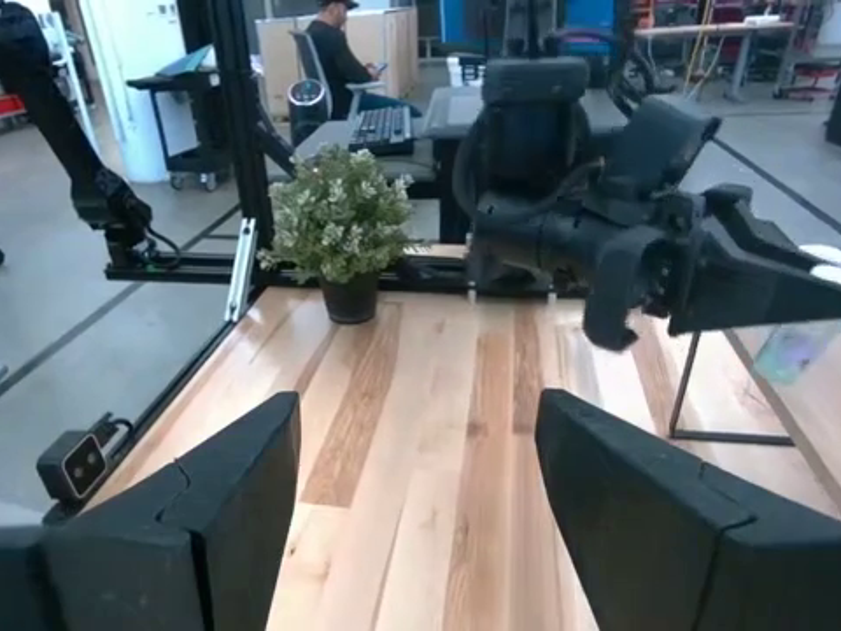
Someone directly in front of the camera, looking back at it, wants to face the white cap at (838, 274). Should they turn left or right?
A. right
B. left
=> B.
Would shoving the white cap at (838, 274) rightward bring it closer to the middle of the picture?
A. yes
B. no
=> B.
